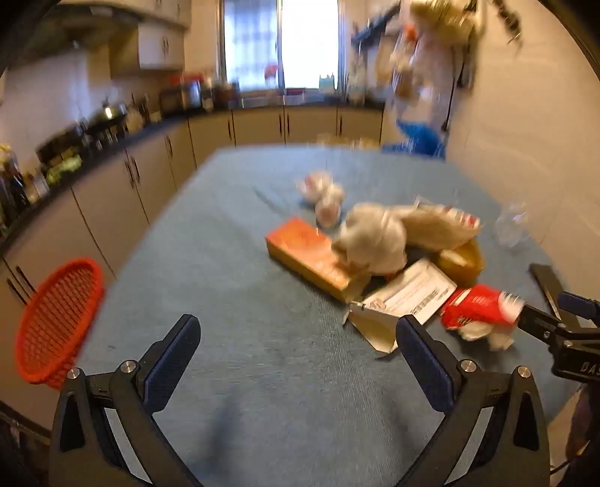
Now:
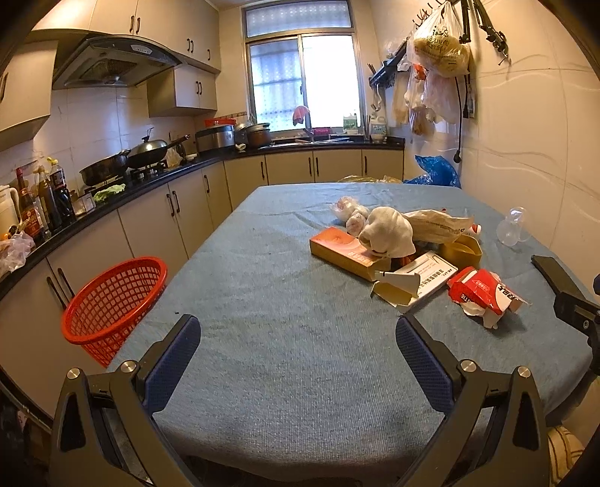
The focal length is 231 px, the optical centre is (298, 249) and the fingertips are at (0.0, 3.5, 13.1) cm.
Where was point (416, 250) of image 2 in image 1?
[407, 263]
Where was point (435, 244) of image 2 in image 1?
[430, 251]
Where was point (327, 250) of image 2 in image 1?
[289, 257]
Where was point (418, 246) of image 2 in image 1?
[410, 255]
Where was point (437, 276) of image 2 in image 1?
[429, 301]
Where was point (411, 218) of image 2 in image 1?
[404, 220]
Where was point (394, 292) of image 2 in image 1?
[376, 328]
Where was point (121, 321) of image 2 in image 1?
[64, 350]
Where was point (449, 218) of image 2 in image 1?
[452, 225]
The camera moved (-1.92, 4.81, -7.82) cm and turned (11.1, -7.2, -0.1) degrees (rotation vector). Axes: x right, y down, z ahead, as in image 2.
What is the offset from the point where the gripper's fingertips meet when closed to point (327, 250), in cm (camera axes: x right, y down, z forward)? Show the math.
In image 1: (289, 257)
Lens distortion: small
Without the rotation = (289, 257) rotated by (-11.1, 7.2, 0.1) degrees = (318, 303)
Shift in y = 303 - 250 = 53 px
Pixels from centre = 303 - 249 = 54 px
Depth = (focal length × move down - pixels from centre × move ahead) / shift = (231 × 4.81 - 54 × (-7.82)) / 53 = (1111.11 - (-422.28)) / 53 = 1533.39 / 53 = 28.9 cm
Right of the camera = (x - centre x) × depth / focal length = (327 - 298) × 28.9 / 231 = 3.6 cm
Down from the camera = (y - centre y) × depth / focal length = (250 - 249) × 28.9 / 231 = 0.1 cm
From the fingertips = (right, down, depth) - fingertips = (3.6, 0.1, 28.9) - (0.0, 3.5, 13.1) = (3.6, -3.4, 15.8) cm
Would closing now pinch that exact spot? no
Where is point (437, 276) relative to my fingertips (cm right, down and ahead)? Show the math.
In image 1: (429, 301)
Lens distortion: noticeable, but triangulation still works here
Without the rotation = (429, 301) rotated by (-11.1, 7.2, 0.1) degrees = (482, 358)
Shift in y = 358 - 276 = 82 px
Pixels from centre = 358 - 249 = 109 px
Depth = (focal length × move down - pixels from centre × move ahead) / shift = (231 × 4.81 - 109 × (-7.82)) / 82 = (1111.11 - (-852.38)) / 82 = 1963.49 / 82 = 23.9 cm
Right of the camera ≈ 16.6 cm
Down from the camera ≈ 3.3 cm
From the fingertips = (right, down, depth) - fingertips = (16.6, 3.3, 23.9) - (0.0, 3.5, 13.1) = (16.6, -0.2, 10.8) cm
Would closing now pinch that exact spot? no
